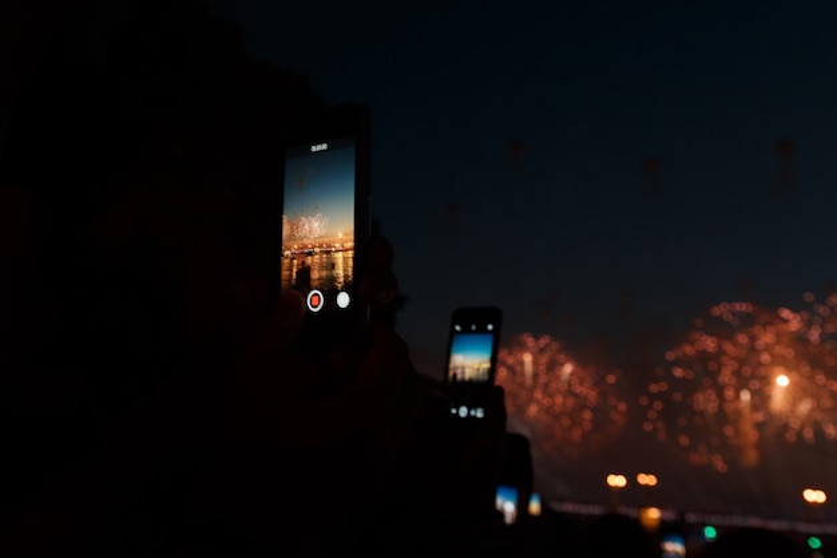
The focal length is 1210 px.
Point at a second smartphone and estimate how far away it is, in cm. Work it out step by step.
Location: (472, 359)
Endpoints: (464, 418), (479, 307)
Apparent size = √((479 − 464)² + (418 − 307)²) = 112 px
Actual size ≈ 12.8 cm
Distance = focal length × actual size / apparent size = 1210 × 12.8 / 112 = 138.3 cm
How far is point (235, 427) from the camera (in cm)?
52.1
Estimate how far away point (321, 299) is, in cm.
68.9
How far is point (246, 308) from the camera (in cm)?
52.1
